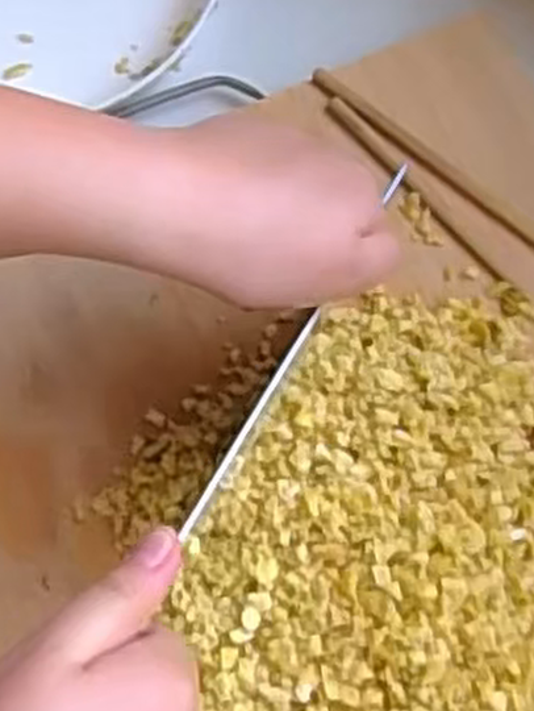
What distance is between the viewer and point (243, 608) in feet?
1.470

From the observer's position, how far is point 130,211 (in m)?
0.318

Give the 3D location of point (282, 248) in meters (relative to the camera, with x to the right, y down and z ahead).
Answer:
(0.005, -0.036, 0.339)

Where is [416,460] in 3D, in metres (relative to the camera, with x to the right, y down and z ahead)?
(0.064, 0.043, 0.446)

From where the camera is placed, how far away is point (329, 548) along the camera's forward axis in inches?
17.46

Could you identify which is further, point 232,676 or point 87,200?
point 232,676

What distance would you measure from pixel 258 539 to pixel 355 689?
0.069 meters

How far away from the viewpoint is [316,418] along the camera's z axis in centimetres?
44.7

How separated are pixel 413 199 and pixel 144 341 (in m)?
0.144

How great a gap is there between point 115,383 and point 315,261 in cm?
16.0

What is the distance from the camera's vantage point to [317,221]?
1.135ft

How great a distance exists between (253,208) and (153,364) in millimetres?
157

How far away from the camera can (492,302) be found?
1.566 ft

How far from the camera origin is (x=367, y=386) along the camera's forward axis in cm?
45.2

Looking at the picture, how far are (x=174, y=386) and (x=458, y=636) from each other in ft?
0.521

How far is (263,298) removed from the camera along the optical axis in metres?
0.347

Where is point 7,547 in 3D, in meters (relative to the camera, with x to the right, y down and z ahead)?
(-0.110, 0.079, 0.460)

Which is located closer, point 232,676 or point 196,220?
point 196,220

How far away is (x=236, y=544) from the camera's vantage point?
45.3 centimetres

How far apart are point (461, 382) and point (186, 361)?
0.124m
